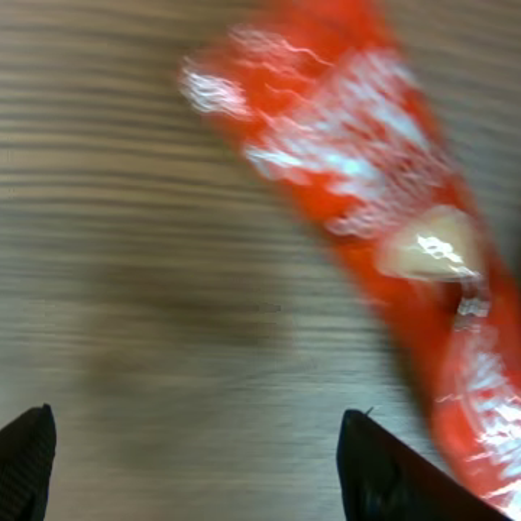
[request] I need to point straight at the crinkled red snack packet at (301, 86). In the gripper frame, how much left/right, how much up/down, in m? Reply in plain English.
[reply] In the gripper frame, pointing the fingers straight at the crinkled red snack packet at (301, 86) calls for a shift of 0.020 m to the right and 0.064 m up.
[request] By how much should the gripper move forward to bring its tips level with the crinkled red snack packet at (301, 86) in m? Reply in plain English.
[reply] I'd say 0.021 m.
